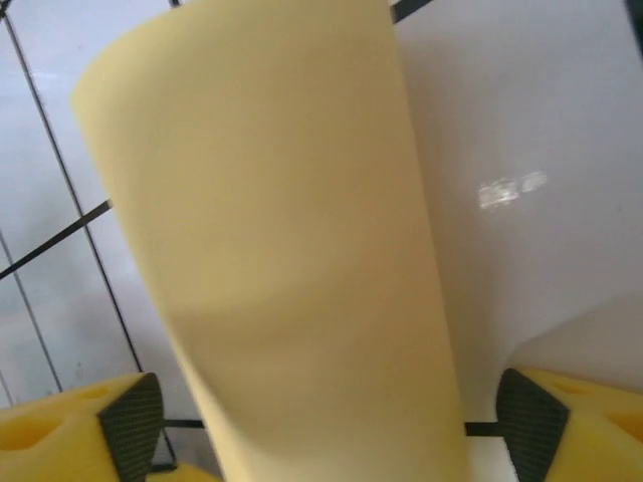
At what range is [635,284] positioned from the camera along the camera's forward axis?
75 mm

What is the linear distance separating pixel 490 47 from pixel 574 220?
38 mm

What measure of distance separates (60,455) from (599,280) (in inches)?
3.94

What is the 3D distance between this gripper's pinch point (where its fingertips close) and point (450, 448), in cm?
3.3

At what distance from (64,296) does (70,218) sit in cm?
4.9

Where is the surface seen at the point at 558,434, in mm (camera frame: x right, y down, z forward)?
(42, 34, 70)

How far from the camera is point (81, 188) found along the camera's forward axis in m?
0.17

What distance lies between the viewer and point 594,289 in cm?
7.9

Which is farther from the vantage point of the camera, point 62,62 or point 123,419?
point 62,62

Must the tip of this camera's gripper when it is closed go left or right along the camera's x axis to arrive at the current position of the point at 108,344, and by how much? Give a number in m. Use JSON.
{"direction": "left", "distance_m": 0.107}

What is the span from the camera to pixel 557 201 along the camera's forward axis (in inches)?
3.10

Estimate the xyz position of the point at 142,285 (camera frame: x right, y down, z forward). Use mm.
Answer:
(-75, 17, 166)

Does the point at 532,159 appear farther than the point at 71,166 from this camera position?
No

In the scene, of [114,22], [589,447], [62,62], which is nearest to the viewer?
[589,447]

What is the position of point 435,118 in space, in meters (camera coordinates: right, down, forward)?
(0.025, -0.028, 0.088)

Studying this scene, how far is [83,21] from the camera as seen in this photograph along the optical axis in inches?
5.78

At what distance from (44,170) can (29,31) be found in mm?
60

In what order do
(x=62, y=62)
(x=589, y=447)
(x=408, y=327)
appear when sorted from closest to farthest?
(x=589, y=447)
(x=408, y=327)
(x=62, y=62)

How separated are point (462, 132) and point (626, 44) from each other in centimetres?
3.0

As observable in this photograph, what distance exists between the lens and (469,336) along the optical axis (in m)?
0.10

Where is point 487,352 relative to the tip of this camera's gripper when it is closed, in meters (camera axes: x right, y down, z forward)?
(0.037, -0.009, 0.000)

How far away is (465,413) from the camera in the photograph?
10.0 cm

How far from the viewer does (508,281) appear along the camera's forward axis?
0.09 m

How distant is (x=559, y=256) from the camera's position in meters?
0.08

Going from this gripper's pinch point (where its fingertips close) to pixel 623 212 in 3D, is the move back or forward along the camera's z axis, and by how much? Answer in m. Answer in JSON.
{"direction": "back", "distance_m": 0.020}

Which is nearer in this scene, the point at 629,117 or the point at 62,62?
the point at 629,117
